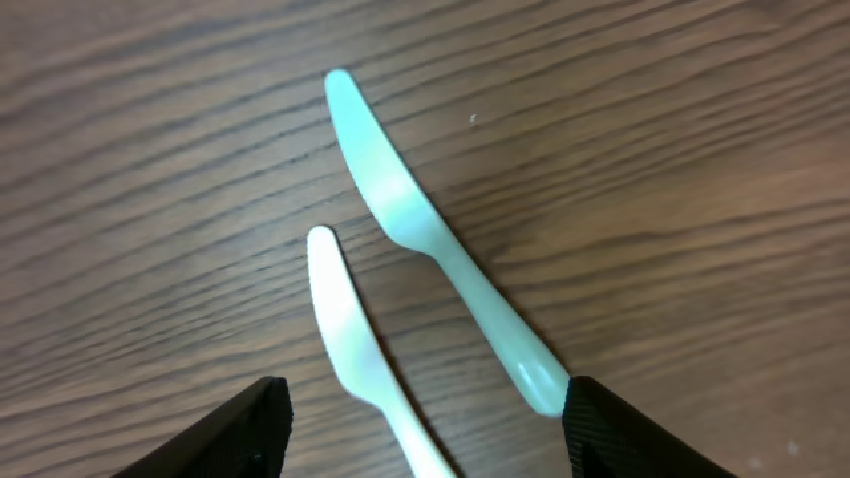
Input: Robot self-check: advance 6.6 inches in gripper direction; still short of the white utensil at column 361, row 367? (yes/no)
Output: No.
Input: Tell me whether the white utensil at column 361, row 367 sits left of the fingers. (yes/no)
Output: Yes.
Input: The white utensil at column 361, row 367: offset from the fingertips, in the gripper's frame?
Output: 1.0 inches left, then 2.2 inches down, then 2.8 inches forward.
